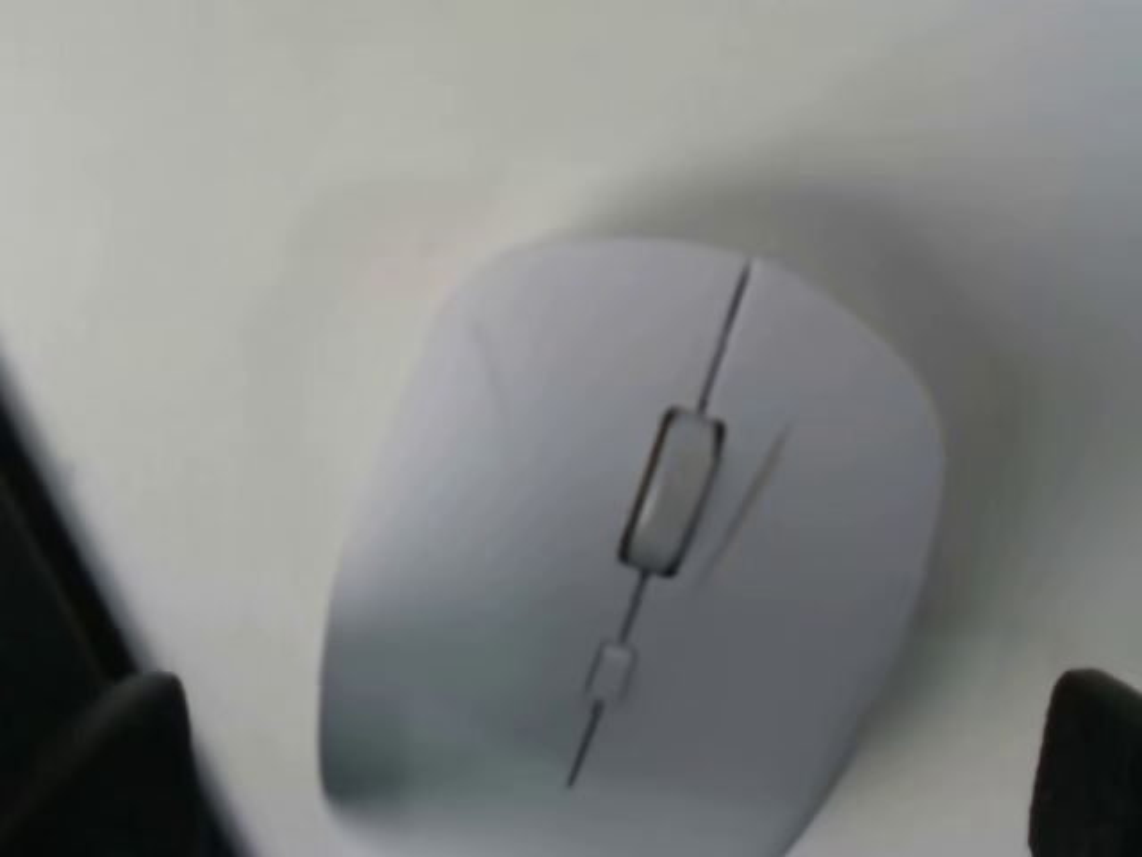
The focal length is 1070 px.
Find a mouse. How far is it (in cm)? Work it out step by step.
Location: (628, 584)
Opposite edges: (345, 548), (928, 548)
Size in the image = 928 − 345 = 583 px
True size ≈ 6.2 cm
Distance from the camera = focal length × true size ÷ size in the image = 1070 × 6.2 ÷ 583 = 11.4 cm
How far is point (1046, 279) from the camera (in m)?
0.120
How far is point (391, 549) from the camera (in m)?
0.114
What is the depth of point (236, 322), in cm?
12.9
